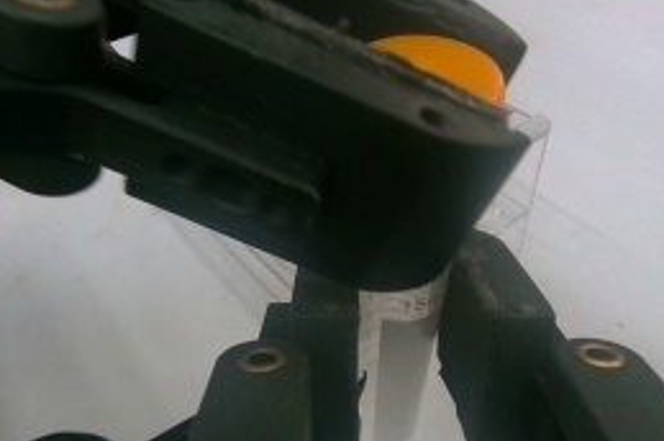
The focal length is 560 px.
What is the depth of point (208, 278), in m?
0.245
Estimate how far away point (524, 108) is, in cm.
31.6
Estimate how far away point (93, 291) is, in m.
0.242
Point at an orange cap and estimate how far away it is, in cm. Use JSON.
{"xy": [447, 57], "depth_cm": 6.5}
